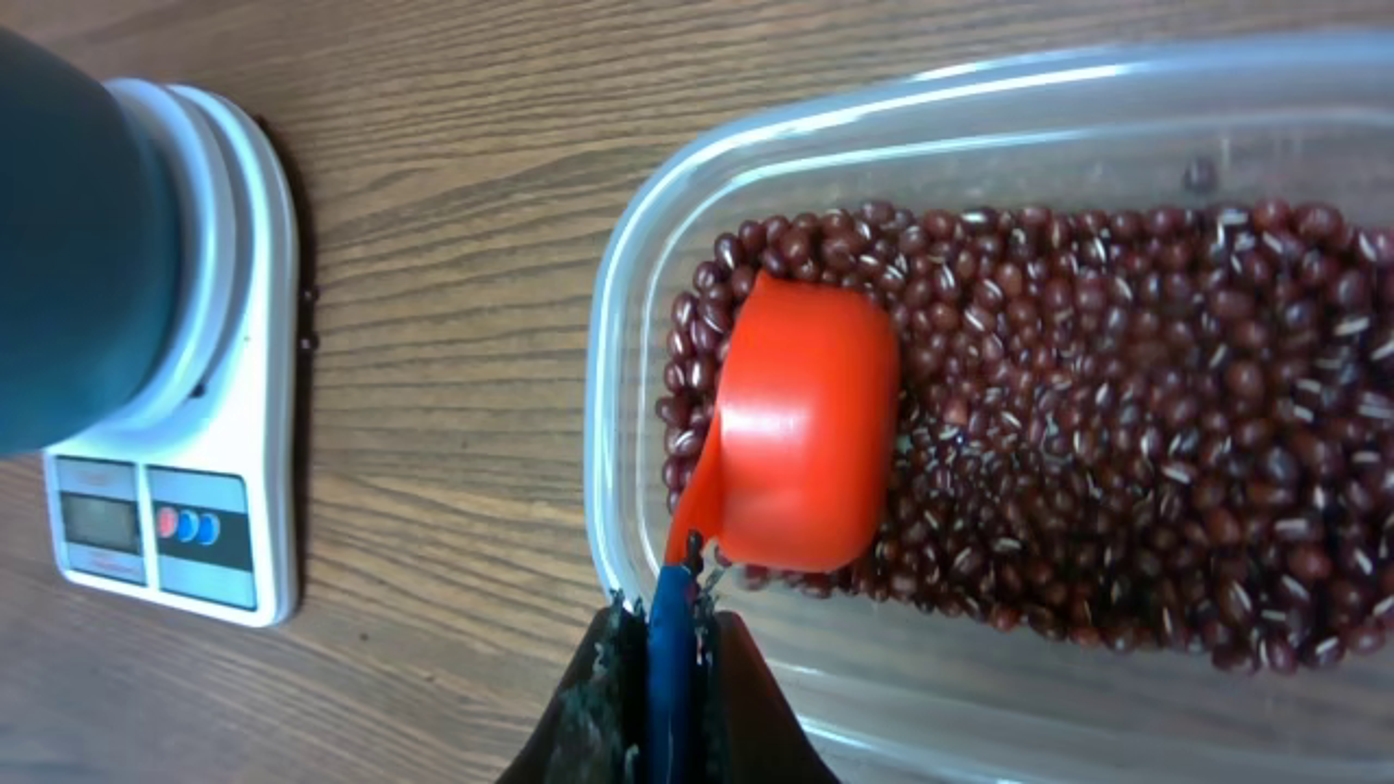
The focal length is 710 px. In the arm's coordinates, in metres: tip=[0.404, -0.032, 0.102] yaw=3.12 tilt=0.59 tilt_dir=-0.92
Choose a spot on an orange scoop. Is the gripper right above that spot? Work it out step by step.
Orange scoop: pixel (804, 425)
Where the gripper would land: (792, 566)
Error right in the image ≈ 0.004 m
Error up in the image ≈ 0.028 m
Image right, in the arm's axes = (cos(yaw), sin(yaw)) = (cos(3.12), sin(3.12)) = (-1.000, 0.022)
Image up, in the arm's axes = (-sin(yaw), cos(yaw)) = (-0.022, -1.000)
Move = error right × image right + error up × image up = 0.004 × (-1.000, 0.022) + 0.028 × (-0.022, -1.000) = (-0.005, -0.028) m
Goal = tip + move = (0.404, -0.032) + (-0.005, -0.028) = (0.399, -0.060) m
Length of the move = √((-0.005)² + (-0.028)²) = 0.028 m
Lined up (within 0.02 m)? 0.028 ≥ 0.02, so no
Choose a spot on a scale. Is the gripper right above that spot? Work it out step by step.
Scale: pixel (221, 327)
Where the gripper would land: (792, 566)
Error right in the image ≈ -0.229 m
Error up in the image ≈ 0.061 m
Image right, in the arm's axes = (cos(yaw), sin(yaw)) = (cos(3.12), sin(3.12)) = (-1.000, 0.022)
Image up, in the arm's axes = (-sin(yaw), cos(yaw)) = (-0.022, -1.000)
Move = error right × image right + error up × image up = -0.229 × (-1.000, 0.022) + 0.061 × (-0.022, -1.000) = (0.228, -0.066) m
Goal = tip + move = (0.404, -0.032) + (0.228, -0.066) = (0.632, -0.098) m
Length of the move = √(0.228² + (-0.066)²) = 0.237 m
Lined up (within 0.02 m)? 0.237 ≥ 0.02, so no
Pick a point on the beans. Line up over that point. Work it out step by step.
Beans: pixel (1133, 438)
Where the gripper would land: (792, 566)
Error right in the image ≈ 0.064 m
Error up in the image ≈ 0.026 m
Image right, in the arm's axes = (cos(yaw), sin(yaw)) = (cos(3.12), sin(3.12)) = (-1.000, 0.022)
Image up, in the arm's axes = (-sin(yaw), cos(yaw)) = (-0.022, -1.000)
Move = error right × image right + error up × image up = 0.064 × (-1.000, 0.022) + 0.026 × (-0.022, -1.000) = (-0.065, -0.025) m
Goal = tip + move = (0.404, -0.032) + (-0.065, -0.025) = (0.339, -0.057) m
Length of the move = √((-0.065)² + (-0.025)²) = 0.070 m
Lined up to begin with (within 0.02 m)? 0.070 ≥ 0.02, so no
